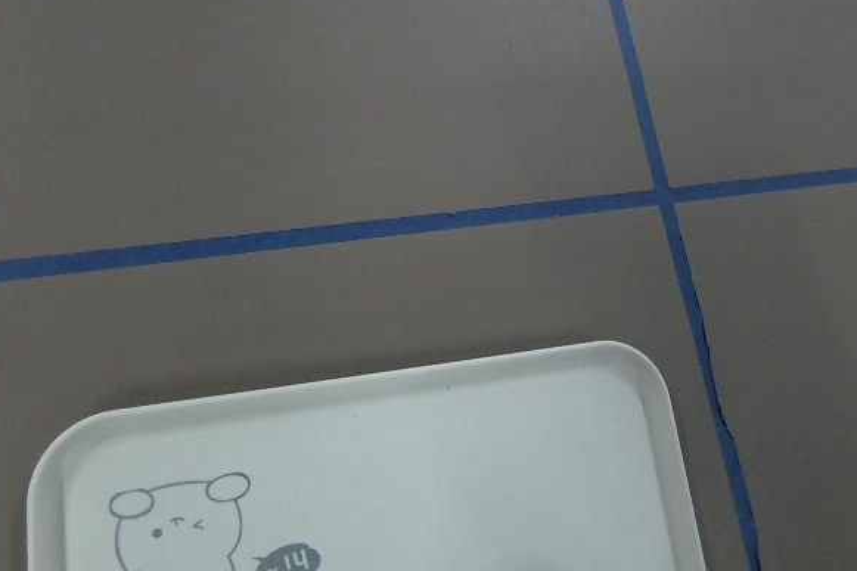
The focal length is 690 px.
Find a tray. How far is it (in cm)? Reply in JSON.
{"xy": [533, 461], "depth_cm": 35.5}
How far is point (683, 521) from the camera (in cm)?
36.2
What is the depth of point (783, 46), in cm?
46.9
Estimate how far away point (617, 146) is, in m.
0.417
